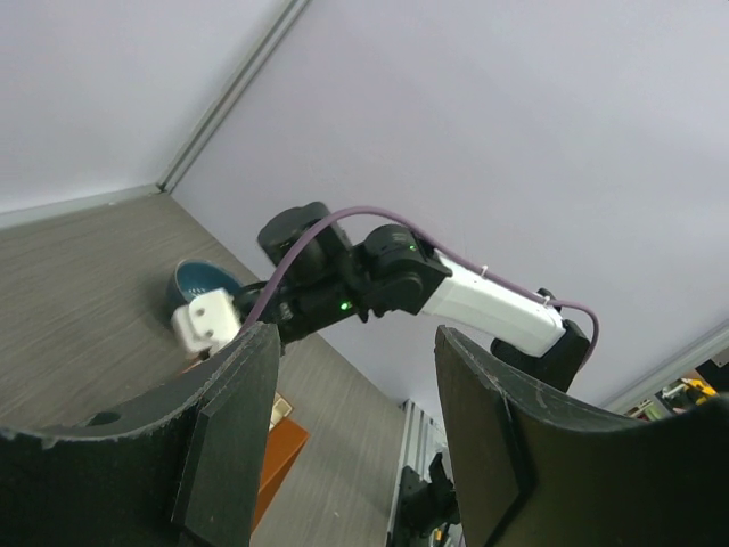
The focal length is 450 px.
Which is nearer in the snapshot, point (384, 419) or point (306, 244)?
point (306, 244)

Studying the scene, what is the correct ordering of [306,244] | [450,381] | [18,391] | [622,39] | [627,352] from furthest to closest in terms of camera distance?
[627,352]
[622,39]
[18,391]
[306,244]
[450,381]

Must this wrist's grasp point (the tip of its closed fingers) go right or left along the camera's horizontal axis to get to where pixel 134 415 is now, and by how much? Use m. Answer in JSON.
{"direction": "left", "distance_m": 0.034}

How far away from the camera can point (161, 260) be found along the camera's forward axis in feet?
2.52

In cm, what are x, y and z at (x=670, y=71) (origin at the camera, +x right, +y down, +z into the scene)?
(50.7, -34.0, 73.6)

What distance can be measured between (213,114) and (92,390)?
58.8cm

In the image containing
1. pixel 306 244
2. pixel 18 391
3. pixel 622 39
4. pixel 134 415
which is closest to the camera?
pixel 134 415

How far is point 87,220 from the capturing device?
2.325 feet

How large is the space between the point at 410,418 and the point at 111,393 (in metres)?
0.63

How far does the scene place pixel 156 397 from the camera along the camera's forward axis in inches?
3.30

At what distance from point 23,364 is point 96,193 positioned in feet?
1.26

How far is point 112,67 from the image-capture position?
1.907ft

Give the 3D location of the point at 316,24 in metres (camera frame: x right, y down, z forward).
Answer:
(-0.091, -0.464, 0.820)

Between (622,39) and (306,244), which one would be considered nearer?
(306,244)

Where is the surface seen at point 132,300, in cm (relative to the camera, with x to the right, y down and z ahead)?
(-34.7, 3.6, 66.2)

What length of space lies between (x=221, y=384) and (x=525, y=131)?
0.83 metres

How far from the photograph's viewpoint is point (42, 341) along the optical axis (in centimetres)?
51.9

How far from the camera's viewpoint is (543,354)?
0.50 metres

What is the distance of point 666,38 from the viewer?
723mm

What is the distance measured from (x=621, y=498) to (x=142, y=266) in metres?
0.79

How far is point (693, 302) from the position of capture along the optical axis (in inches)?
33.15

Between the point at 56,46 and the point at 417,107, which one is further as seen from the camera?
the point at 417,107

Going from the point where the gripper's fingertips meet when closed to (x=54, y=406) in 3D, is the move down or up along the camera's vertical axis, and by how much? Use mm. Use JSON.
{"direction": "down", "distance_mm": 123}

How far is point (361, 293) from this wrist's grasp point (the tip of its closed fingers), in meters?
0.27

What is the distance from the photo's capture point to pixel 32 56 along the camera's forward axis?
0.47m

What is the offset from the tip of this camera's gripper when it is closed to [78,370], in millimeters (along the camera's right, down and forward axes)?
(-338, 95, 376)

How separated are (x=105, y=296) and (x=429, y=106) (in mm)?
628
